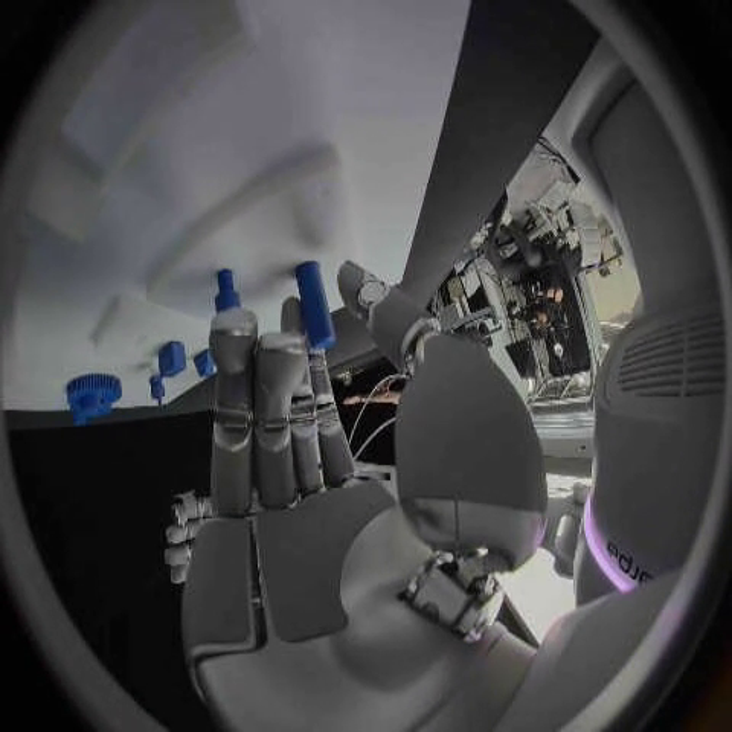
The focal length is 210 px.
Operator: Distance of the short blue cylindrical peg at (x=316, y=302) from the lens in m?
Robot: 0.113
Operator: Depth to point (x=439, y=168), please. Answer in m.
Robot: 0.092
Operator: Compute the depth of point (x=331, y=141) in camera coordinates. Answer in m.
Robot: 0.061
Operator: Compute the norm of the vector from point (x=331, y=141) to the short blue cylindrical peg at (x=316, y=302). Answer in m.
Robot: 0.068
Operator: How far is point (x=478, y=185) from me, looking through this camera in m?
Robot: 0.109
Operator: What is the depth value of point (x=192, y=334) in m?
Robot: 0.127
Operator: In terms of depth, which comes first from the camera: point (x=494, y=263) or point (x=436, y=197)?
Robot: point (x=436, y=197)
